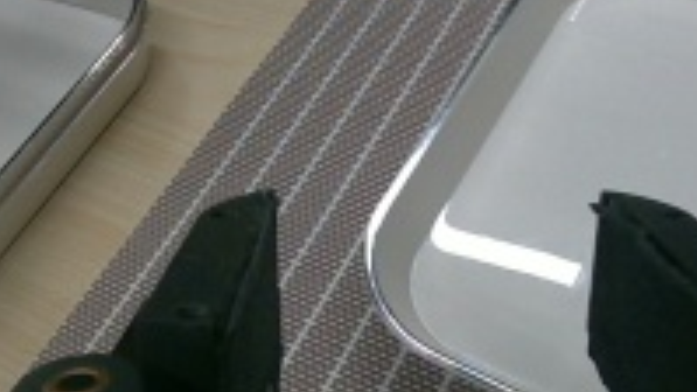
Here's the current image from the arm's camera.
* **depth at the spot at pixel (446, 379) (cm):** 18
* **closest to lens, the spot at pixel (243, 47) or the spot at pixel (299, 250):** spot at pixel (299, 250)
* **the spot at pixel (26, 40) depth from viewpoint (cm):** 27
